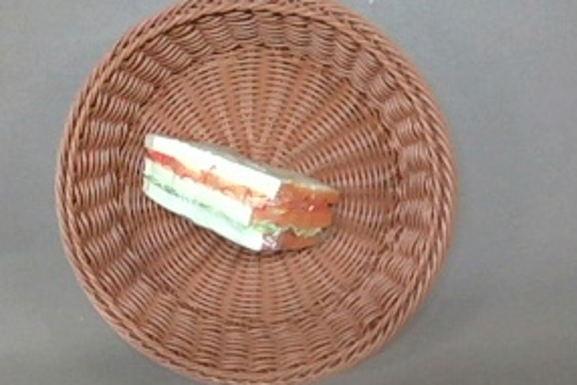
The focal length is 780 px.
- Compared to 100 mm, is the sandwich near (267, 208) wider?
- No.
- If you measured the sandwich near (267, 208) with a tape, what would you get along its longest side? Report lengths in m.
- Approximately 0.148 m.
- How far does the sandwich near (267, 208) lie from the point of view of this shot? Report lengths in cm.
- Approximately 50.1 cm.
